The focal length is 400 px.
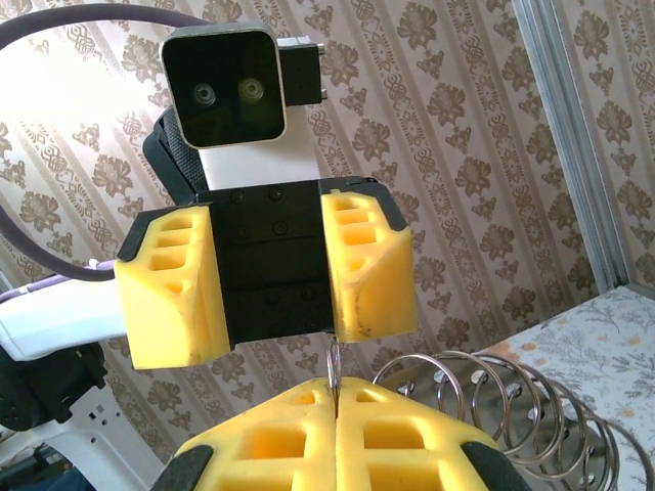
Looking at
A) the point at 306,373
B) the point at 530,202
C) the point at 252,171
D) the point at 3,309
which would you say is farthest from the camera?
the point at 306,373

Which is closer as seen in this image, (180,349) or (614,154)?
(180,349)

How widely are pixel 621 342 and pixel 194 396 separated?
75.1cm

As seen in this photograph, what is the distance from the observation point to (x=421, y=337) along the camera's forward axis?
2.595 ft

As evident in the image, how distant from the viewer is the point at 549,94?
0.677m

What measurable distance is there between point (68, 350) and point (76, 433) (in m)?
0.082

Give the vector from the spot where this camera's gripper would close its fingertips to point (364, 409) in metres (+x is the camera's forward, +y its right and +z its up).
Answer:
(-0.020, 0.005, 0.005)

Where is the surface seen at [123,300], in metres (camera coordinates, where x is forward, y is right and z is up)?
(0.111, -0.058, -0.015)

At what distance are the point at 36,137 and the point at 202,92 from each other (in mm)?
670

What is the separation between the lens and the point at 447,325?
2.585 feet

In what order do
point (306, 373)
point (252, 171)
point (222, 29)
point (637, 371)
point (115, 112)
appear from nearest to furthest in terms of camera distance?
point (222, 29)
point (252, 171)
point (637, 371)
point (115, 112)
point (306, 373)

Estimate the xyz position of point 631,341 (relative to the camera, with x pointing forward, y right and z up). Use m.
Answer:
(0.597, 0.456, -0.145)

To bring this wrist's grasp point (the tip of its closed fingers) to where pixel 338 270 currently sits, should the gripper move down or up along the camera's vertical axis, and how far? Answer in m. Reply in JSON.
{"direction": "up", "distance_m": 0.029}

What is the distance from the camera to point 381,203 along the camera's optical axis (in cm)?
14.7

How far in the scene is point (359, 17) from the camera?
0.641 m

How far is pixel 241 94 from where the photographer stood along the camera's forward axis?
0.498ft

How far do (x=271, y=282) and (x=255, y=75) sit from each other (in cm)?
8.4

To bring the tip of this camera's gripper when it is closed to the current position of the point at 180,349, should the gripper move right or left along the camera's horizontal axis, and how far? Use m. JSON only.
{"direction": "left", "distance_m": 0.038}

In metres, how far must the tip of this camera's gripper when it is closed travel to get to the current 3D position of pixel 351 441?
0.030

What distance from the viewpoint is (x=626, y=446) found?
0.465 metres

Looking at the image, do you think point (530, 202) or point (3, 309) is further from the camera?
point (530, 202)

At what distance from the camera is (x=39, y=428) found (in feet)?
1.237

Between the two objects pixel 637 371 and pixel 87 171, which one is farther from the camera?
pixel 87 171

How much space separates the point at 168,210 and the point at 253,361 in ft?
2.219

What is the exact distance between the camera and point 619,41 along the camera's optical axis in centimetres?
54.3

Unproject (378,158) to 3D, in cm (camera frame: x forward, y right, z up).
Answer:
(69.9, 8.3, 15.2)

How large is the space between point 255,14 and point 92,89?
0.942ft
